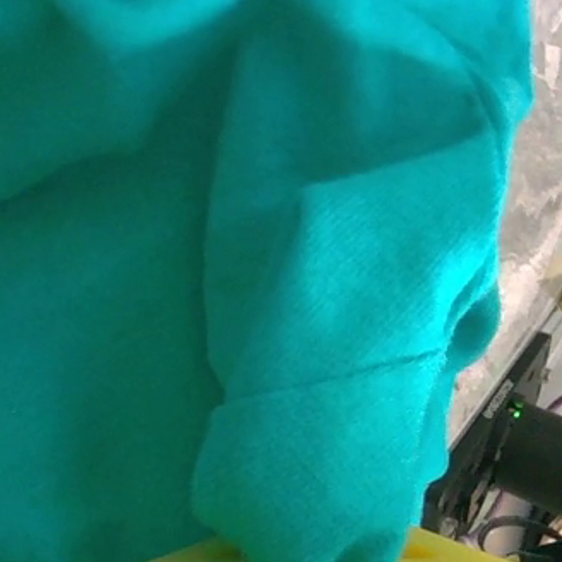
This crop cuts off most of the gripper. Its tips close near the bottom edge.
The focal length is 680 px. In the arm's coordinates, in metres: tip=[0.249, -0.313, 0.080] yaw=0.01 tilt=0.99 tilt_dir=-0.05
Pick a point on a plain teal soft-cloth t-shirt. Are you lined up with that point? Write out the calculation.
Plain teal soft-cloth t-shirt: pixel (129, 168)
Spot straight below the gripper: (156, 464)
Error right in the image ≈ 0.007 m (measured parallel to the ground, though from here the point appears left of the landing spot)
Error up in the image ≈ 0.046 m
Image right, in the arm's axes = (cos(yaw), sin(yaw)) = (cos(0.01), sin(0.01)) = (1.000, 0.010)
Image up, in the arm's axes = (-sin(yaw), cos(yaw)) = (-0.010, 1.000)
Move = error right · image right + error up · image up = 0.007 · (1.000, 0.010) + 0.046 · (-0.010, 1.000) = (0.007, 0.046) m
New position = tip + move = (0.249, -0.313) + (0.007, 0.046) = (0.256, -0.267) m
Length of the move = √(0.007² + 0.046²) = 0.047 m
Lined up (within 0.02 m)? 0.047 ≥ 0.02, so no
